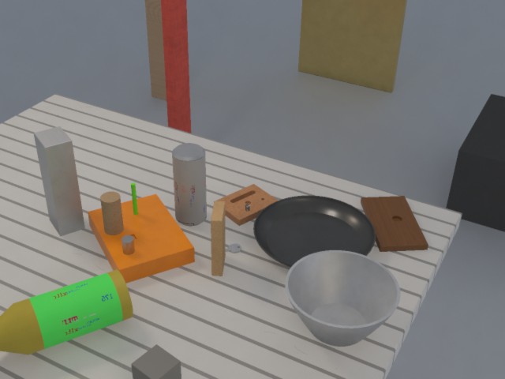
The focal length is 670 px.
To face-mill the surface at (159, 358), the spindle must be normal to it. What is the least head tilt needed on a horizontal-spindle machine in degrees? 90°
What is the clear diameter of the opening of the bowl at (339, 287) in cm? 14.6 centimetres
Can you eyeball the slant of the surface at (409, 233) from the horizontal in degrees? 0°
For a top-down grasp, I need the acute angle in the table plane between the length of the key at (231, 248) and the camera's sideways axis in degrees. 14°
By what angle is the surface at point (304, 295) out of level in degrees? 61°
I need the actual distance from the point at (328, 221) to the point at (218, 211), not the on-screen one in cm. 23.6 centimetres
